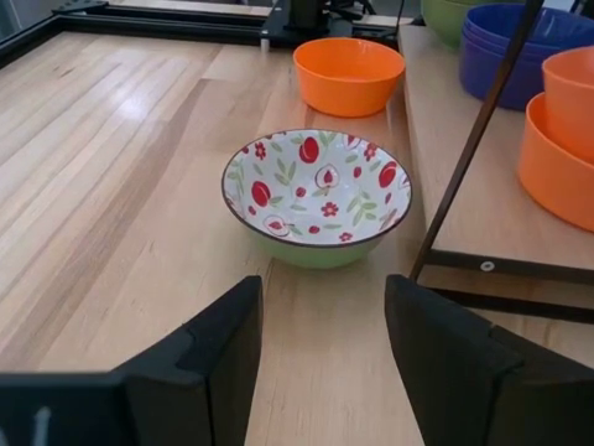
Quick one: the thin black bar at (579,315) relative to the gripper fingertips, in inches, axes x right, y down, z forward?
(6.9, 1.5, 5.7)

